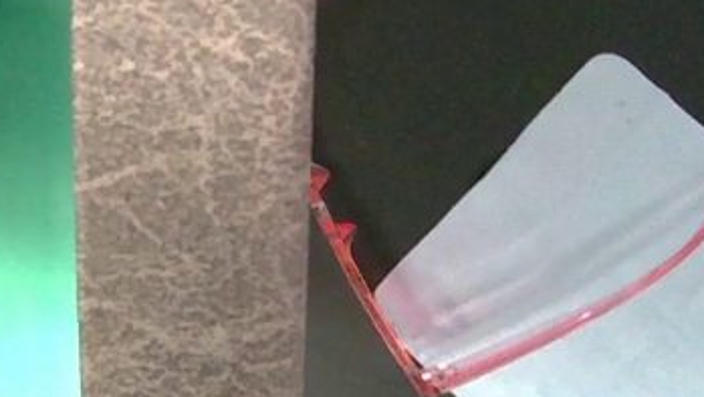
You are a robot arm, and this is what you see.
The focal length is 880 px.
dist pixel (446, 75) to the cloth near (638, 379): 13.2 cm.
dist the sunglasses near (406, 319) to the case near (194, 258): 27.0 cm.
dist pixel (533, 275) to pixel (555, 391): 4.4 cm.
